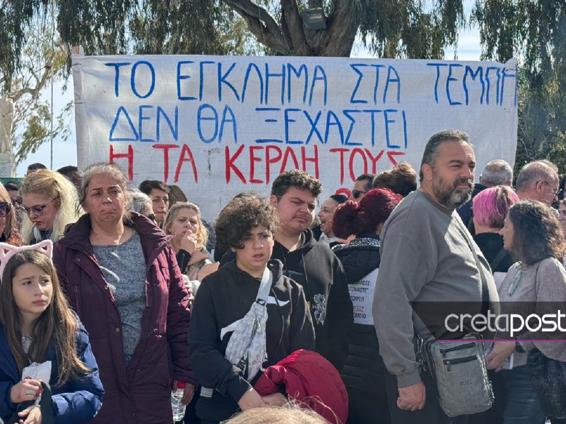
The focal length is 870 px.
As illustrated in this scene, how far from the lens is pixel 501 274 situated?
4602 millimetres

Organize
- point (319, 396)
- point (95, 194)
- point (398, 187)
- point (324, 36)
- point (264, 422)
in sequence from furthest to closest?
point (324, 36) > point (398, 187) > point (95, 194) > point (319, 396) > point (264, 422)

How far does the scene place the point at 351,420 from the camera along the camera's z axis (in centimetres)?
418

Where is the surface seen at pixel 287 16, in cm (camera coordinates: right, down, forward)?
(6, -244, 1087)

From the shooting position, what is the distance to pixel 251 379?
138 inches

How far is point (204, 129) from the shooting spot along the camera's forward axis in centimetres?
682

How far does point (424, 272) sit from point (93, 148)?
3.80 meters

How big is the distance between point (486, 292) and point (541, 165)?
2031mm

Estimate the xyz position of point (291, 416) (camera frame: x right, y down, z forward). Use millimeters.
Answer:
(15, 354, 1504)

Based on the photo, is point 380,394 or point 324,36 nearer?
point 380,394

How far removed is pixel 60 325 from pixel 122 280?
0.67 metres

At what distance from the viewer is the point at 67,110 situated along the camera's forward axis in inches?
1588

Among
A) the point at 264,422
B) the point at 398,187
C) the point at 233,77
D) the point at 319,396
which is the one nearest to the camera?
the point at 264,422

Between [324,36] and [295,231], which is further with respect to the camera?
[324,36]

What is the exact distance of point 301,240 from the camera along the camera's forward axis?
418 centimetres

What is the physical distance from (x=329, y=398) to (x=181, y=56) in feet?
13.5

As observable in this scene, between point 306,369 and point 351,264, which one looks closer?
point 306,369

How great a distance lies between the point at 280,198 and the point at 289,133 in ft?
9.06

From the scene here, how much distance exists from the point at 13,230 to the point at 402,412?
191 centimetres

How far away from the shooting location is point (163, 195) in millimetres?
6035

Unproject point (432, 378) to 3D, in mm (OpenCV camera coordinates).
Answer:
(604, 673, 3536)

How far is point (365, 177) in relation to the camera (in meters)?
6.53

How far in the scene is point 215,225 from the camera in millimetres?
3837
